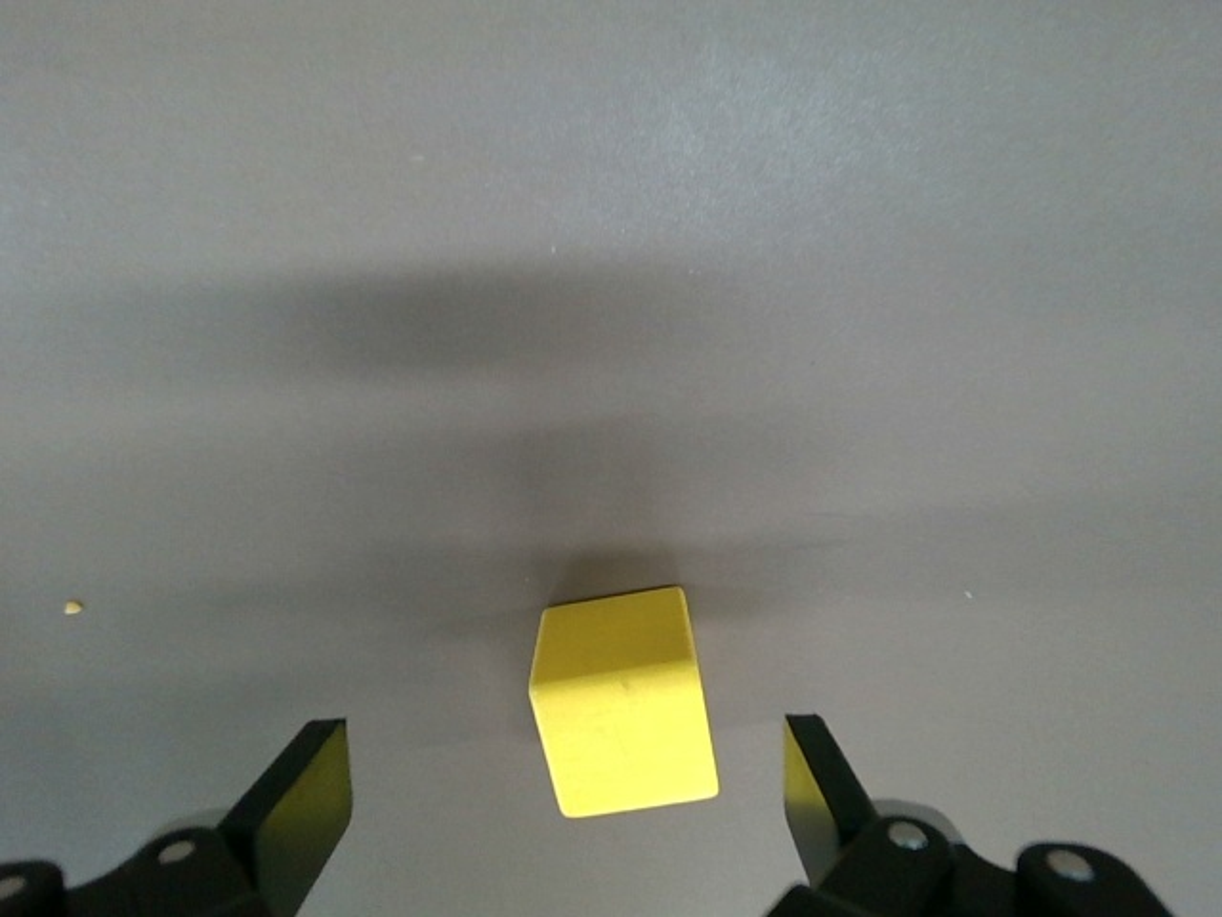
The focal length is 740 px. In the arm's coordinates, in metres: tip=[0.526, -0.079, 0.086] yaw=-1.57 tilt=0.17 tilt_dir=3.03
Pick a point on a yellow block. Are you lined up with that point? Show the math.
Yellow block: at (617, 696)
Where the gripper would land: (586, 559)
Gap right in the picture: about 0.011 m
Gap up in the picture: about -0.021 m
Picture right, in the arm's axes = (cos(yaw), sin(yaw)) = (cos(-1.57), sin(-1.57)) = (0.001, -1.000)
Picture up, in the arm's axes = (-sin(yaw), cos(yaw)) = (1.000, 0.001)
Move = gap right * picture right + gap up * picture up = 0.011 * (0.001, -1.000) + (-0.021) * (1.000, 0.001) = (-0.021, -0.011) m
New position = tip + move = (0.526, -0.079) + (-0.021, -0.011) = (0.505, -0.090) m
Distance to move = sqrt((-0.021)^2 + (-0.011)^2) = 0.024 m
Lined up (within 0.02 m)? 0.024 >= 0.02, so no
